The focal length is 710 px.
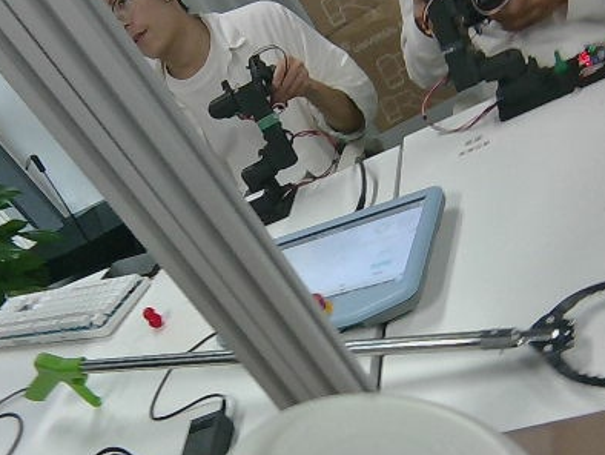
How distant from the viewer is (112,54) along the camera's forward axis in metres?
0.365

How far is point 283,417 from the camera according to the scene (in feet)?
0.432

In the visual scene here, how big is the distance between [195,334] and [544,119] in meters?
0.571

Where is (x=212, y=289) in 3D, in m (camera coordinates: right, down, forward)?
(-0.055, 0.038, 0.438)

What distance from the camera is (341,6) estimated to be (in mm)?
2811

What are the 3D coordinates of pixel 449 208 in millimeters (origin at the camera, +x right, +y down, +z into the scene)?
(191, -25, 932)

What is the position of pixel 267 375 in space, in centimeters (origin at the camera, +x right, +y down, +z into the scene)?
(-2.3, 10.0, 47.8)

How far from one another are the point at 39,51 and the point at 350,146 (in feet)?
3.664

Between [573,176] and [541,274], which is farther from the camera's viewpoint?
[573,176]

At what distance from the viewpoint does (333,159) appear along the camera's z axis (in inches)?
54.84

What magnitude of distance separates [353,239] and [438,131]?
285mm

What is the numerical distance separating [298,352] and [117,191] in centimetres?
15.5

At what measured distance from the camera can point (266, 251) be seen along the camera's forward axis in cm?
42.9

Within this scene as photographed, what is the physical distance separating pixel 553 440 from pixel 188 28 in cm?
114.4

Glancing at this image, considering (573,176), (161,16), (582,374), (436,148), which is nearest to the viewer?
(582,374)

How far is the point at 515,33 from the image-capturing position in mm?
1209

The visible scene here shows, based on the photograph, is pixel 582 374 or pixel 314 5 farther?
pixel 314 5

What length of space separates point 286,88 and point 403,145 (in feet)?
0.781

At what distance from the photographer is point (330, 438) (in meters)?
0.125

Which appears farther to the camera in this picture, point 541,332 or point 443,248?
point 443,248

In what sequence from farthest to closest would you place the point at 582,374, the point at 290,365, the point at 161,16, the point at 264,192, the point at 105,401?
the point at 161,16, the point at 264,192, the point at 105,401, the point at 582,374, the point at 290,365

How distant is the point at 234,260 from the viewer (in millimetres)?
427

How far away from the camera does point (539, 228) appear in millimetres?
802
